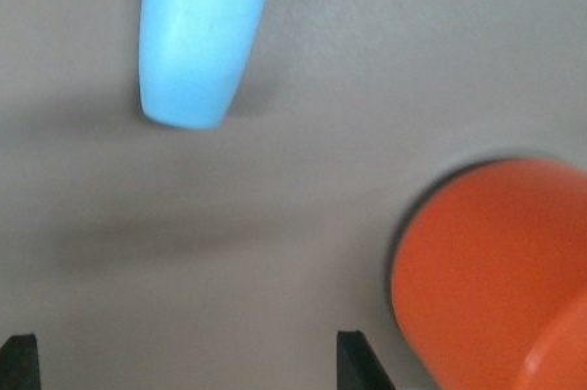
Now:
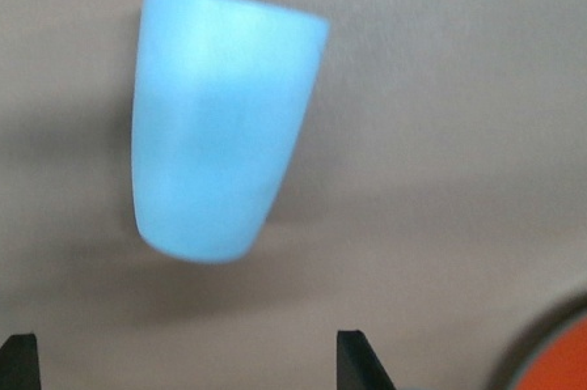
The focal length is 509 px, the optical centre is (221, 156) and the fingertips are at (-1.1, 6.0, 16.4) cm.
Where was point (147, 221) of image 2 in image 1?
[148, 99]
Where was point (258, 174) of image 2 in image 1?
[225, 66]
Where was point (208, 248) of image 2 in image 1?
[192, 118]
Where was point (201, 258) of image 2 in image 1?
[185, 125]
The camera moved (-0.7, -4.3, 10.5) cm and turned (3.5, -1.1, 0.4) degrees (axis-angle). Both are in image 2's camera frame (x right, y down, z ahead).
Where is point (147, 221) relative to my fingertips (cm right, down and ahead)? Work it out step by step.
In image 1: (148, 99)
Lens distortion: small
With the camera's turn undone = (148, 99) rotated by (-3.5, 1.1, -0.4) degrees = (158, 131)
Disparity in y = 131 − 221 = -90 px
Pixels from centre = 131 − 156 = -25 px
Depth = (focal length × move down − pixels from centre × move ahead) / disparity = (509 × (-4.3) − (-25) × 10.5) / (-90) = (-2188.7 − (-262.5)) / (-90) = -1926.2 / (-90) = 21.4 cm
Right of the camera = (x − centre x) × depth / focal length = (147 − 221) × 21.4 / 509 = -3.1 cm
Down from the camera = (y − centre y) × depth / focal length = (221 − 156) × 21.4 / 509 = 2.7 cm
From the fingertips = (right, down, depth) − fingertips = (-3.1, 2.7, 21.4) − (-1.1, 6.0, 16.4) = (-2.0, -3.3, 5.0) cm
Between the fingers? no
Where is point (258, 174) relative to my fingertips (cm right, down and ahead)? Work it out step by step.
In image 1: (225, 66)
Lens distortion: small
With the camera's turn undone = (225, 66) rotated by (-3.5, 1.1, -0.4) degrees = (234, 98)
Disparity in y = 98 − 174 = -76 px
Pixels from centre = 98 − 156 = -58 px
Depth = (focal length × move down − pixels from centre × move ahead) / disparity = (509 × (-4.3) − (-58) × 10.5) / (-76) = (-2188.7 − (-609)) / (-76) = -1579.7 / (-76) = 20.8 cm
Right of the camera = (x − centre x) × depth / focal length = (258 − 221) × 20.8 / 509 = 1.5 cm
Down from the camera = (y − centre y) × depth / focal length = (174 − 156) × 20.8 / 509 = 0.7 cm
From the fingertips = (right, down, depth) − fingertips = (1.5, 0.7, 20.8) − (-1.1, 6.0, 16.4) = (2.6, -5.3, 4.4) cm
Between the fingers? no
